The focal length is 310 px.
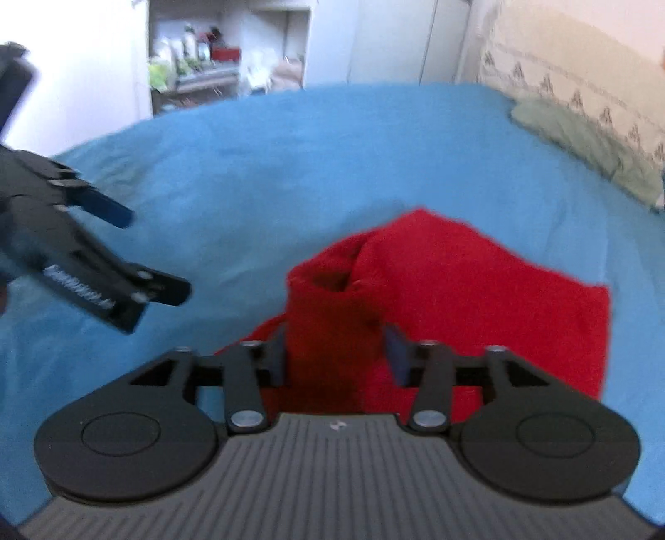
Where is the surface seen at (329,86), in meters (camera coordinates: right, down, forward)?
(-0.017, -0.386, 0.606)

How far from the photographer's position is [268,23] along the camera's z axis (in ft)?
2.701

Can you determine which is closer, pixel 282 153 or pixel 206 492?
pixel 206 492

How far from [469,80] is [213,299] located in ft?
5.249

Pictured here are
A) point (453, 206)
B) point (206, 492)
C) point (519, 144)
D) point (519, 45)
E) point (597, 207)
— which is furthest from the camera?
point (519, 45)

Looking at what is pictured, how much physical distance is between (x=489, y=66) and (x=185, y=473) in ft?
5.062

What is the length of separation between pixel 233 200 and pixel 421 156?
28.1cm

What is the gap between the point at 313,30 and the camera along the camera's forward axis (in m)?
0.634

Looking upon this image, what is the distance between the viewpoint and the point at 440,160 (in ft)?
1.399

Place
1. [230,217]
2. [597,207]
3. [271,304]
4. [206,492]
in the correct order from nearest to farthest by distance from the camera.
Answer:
[206,492], [271,304], [230,217], [597,207]

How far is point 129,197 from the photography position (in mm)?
247

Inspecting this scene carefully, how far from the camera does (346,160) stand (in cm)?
36.2

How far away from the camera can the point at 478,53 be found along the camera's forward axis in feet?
3.775

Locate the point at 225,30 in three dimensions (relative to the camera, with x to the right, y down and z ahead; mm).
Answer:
(-413, -849, 848)

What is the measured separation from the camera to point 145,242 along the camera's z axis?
0.213m

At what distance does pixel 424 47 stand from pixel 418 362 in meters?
1.324

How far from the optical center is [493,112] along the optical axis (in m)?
0.812

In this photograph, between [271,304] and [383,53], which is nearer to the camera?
[271,304]

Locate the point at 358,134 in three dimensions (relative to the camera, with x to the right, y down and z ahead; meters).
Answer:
(0.031, -0.188, 0.433)

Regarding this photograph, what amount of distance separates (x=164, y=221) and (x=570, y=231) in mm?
502

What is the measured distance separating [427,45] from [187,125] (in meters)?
1.108

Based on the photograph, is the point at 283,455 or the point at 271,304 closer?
the point at 283,455

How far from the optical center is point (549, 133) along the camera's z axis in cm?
73.1
